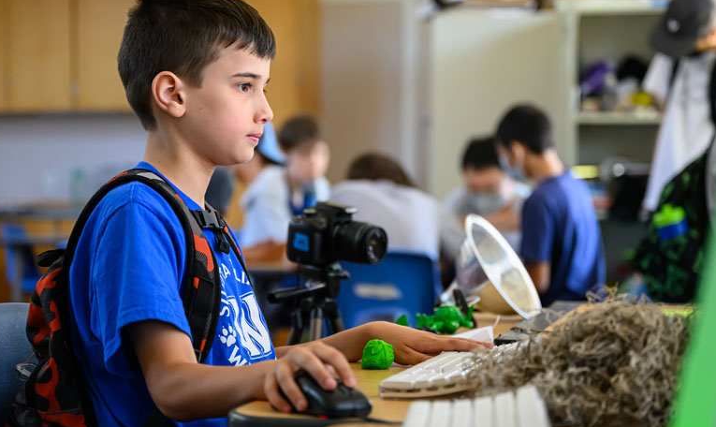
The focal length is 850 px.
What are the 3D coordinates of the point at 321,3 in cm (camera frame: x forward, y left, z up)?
(622, 27, 153)

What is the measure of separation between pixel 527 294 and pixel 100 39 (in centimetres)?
512

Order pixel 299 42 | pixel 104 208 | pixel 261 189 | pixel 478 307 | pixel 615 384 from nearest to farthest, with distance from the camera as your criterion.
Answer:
1. pixel 615 384
2. pixel 104 208
3. pixel 478 307
4. pixel 261 189
5. pixel 299 42

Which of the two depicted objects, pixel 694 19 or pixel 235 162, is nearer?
pixel 235 162

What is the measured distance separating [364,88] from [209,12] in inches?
202

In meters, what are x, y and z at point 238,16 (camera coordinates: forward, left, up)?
(1.15, 0.16, 0.27)

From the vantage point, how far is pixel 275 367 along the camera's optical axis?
33.3 inches

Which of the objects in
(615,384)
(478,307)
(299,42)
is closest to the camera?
(615,384)

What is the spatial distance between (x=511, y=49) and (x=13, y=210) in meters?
3.45

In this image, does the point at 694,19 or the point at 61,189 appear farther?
the point at 61,189

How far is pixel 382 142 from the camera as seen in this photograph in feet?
20.5

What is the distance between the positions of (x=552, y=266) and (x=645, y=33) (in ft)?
9.91

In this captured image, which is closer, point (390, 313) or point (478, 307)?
point (478, 307)

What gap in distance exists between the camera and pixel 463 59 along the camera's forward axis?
5.52 meters

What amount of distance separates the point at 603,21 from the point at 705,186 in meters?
3.52

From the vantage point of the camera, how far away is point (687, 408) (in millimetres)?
480

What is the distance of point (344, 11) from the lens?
619 cm

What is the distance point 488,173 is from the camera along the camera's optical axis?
411cm

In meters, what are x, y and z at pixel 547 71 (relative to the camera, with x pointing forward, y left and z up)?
(5.45, -1.21, 0.90)

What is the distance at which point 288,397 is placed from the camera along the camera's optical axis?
813 mm

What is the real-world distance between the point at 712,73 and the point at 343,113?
3.67 meters

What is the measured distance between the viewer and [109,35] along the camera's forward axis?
6.09m

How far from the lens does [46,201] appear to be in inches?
248
